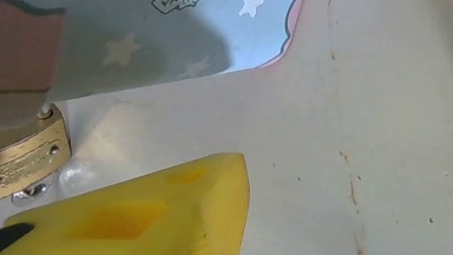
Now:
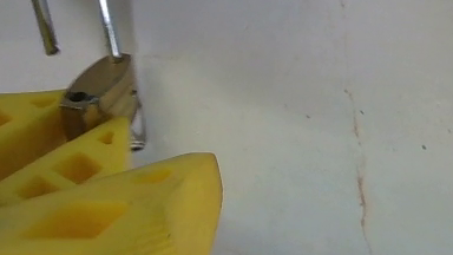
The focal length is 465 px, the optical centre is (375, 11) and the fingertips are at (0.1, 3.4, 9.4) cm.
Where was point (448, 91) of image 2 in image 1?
out of view
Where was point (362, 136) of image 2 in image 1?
[360, 203]
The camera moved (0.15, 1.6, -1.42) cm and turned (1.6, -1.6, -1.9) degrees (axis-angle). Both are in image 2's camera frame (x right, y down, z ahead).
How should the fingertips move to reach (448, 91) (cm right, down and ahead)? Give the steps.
Same point in image 1: out of view, so can't triangulate
Depth by eye ≈ 11.2 cm
Right of the camera = (x − centre x) × depth ÷ focal length = (448 − 375) × 11.2 ÷ 465 = 1.8 cm
Down from the camera = (y − centre y) × depth ÷ focal length = (91 − 11) × 11.2 ÷ 465 = 1.9 cm
Offset = (right, down, depth) − fingertips = (1.8, 1.9, 11.2) − (0.1, 3.4, 9.4) = (1.7, -1.5, 1.8) cm
Between the fingers? no
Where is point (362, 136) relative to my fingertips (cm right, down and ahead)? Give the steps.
Same point in image 1: (360, 203)
Lens distortion: small
With the camera's turn undone = (360, 203) rotated by (-1.6, 1.6, 1.9) degrees = (366, 218)
Shift in y = 218 − 136 = 82 px
Pixels from centre = 218 − 11 = 207 px
Depth = (focal length × move down − pixels from centre × move ahead) ÷ shift = (465 × 1.6 − 207 × (-1.42)) ÷ 82 = (744 − (-293.94)) ÷ 82 = 1037.94 ÷ 82 = 12.7 cm
Right of the camera = (x − centre x) × depth ÷ focal length = (362 − 375) × 12.7 ÷ 465 = -0.4 cm
Down from the camera = (y − centre y) × depth ÷ focal length = (136 − 11) × 12.7 ÷ 465 = 3.4 cm
Offset = (right, down, depth) − fingertips = (-0.4, 3.4, 12.7) − (0.1, 3.4, 9.4) = (-0.5, 0.0, 3.3) cm
Between the fingers? no
